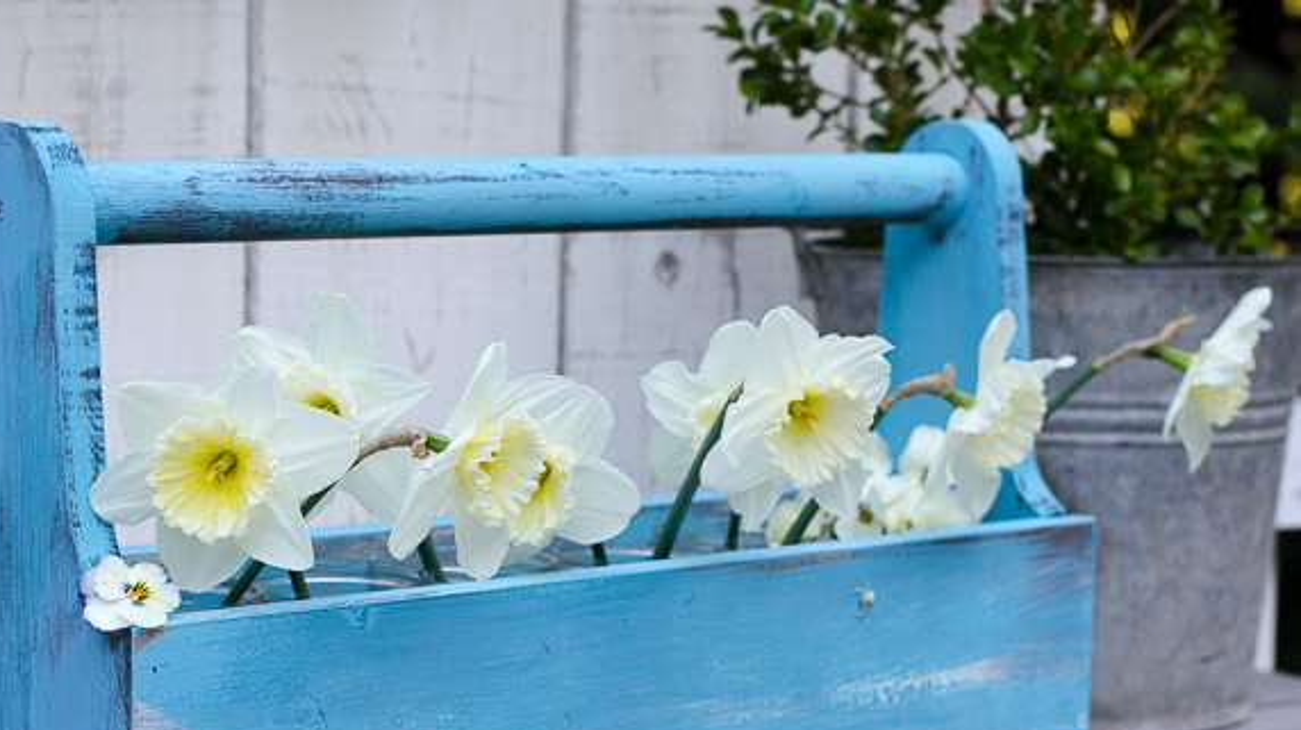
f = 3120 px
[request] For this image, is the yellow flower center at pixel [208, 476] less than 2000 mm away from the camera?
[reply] yes
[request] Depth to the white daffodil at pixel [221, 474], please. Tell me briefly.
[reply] 1042 mm.
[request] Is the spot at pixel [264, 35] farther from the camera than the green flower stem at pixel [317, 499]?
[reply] yes
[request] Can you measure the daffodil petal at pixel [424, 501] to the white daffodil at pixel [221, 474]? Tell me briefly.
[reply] Roughly 71 mm in a straight line.
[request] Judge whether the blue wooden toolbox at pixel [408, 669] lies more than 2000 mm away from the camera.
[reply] no
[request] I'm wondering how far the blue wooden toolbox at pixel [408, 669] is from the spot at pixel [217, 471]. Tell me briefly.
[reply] Looks like 101 mm.
